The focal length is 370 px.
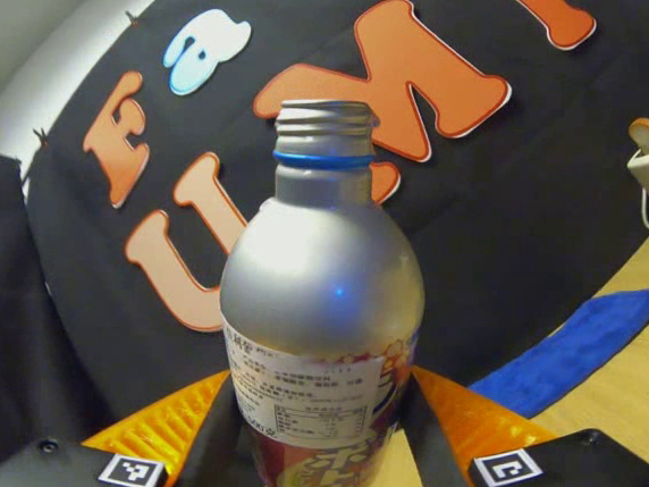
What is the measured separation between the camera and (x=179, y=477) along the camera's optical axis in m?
0.072

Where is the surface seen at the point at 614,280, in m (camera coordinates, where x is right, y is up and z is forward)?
(0.474, -0.082, 0.451)

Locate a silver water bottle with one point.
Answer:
(323, 299)

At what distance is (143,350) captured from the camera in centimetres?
63.0

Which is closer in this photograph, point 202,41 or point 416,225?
point 416,225

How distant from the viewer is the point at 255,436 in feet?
0.382

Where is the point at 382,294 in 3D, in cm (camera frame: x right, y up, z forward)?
(1.5, -1.5, 9.1)

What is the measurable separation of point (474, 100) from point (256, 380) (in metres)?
0.545

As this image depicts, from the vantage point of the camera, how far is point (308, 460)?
4.27 inches

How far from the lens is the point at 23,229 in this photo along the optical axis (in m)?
0.832

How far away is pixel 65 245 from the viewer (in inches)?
30.50

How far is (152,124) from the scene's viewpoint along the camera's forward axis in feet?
2.395

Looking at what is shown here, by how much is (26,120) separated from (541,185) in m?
1.807

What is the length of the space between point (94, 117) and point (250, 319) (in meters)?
1.094

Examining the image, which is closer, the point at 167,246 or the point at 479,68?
the point at 479,68

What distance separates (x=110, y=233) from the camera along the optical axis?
2.409 ft

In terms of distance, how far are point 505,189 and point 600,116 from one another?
22.6cm

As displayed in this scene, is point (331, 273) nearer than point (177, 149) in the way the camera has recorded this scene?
Yes
